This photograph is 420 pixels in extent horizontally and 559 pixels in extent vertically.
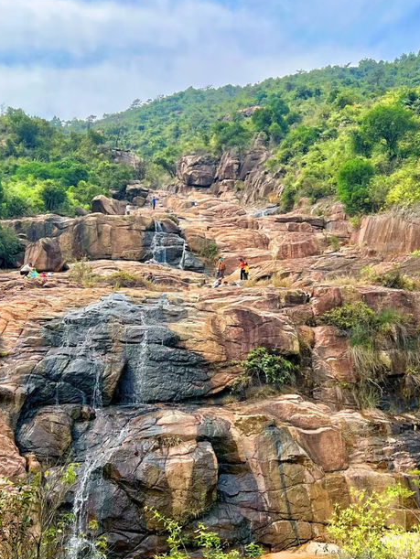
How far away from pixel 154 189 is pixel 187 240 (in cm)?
2003

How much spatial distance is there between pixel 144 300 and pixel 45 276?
219 inches

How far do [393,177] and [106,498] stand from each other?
25.9 meters

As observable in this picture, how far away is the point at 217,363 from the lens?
1714cm

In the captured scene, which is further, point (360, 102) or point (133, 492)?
point (360, 102)

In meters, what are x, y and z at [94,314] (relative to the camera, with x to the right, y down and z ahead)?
(-3.83, 1.15, 18.46)

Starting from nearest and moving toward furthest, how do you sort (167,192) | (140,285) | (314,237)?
(140,285)
(314,237)
(167,192)

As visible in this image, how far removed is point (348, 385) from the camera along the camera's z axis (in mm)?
17146

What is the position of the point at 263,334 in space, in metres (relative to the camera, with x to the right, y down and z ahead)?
(1.70, 1.75, 17.62)

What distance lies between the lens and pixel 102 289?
21.5 metres

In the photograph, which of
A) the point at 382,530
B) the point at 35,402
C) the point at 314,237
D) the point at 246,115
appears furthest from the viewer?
the point at 246,115

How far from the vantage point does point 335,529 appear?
10354 mm

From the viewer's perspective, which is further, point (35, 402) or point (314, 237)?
point (314, 237)

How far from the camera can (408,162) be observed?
34.2m

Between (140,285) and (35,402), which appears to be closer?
(35,402)

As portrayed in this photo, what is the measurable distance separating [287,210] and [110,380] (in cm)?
2663

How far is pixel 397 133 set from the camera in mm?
36691

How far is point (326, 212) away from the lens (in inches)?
1403

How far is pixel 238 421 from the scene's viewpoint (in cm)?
1528

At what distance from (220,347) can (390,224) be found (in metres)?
15.5

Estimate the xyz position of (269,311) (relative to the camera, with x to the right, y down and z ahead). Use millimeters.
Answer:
(2019, 1080, 18646)

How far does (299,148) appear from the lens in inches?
1865

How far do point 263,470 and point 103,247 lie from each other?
1705 cm
